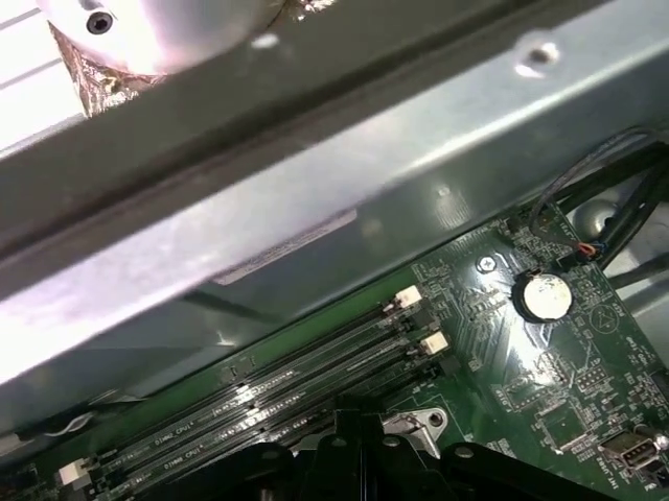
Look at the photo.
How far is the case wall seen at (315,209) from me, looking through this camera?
The camera sees the case wall seen at (315,209) at a depth of 0.037 meters.

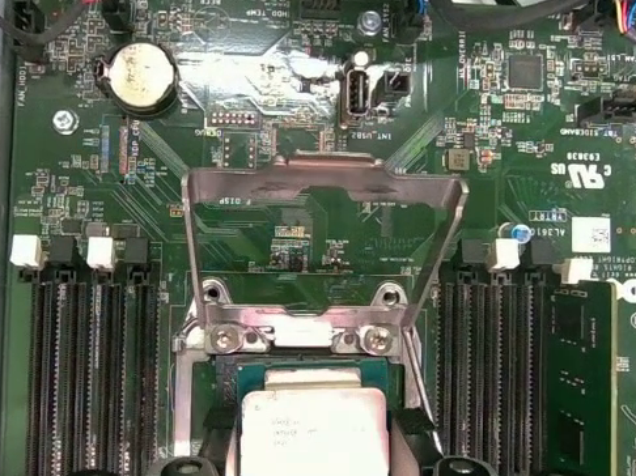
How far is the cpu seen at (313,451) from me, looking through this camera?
The camera sees the cpu seen at (313,451) at a depth of 0.140 meters.

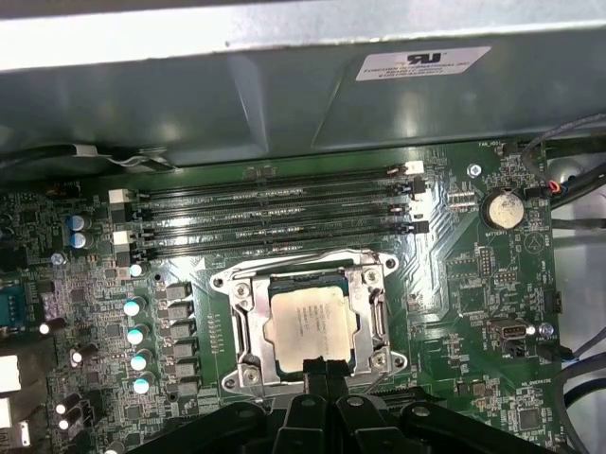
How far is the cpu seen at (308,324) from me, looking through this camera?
The camera sees the cpu seen at (308,324) at a depth of 0.200 meters.

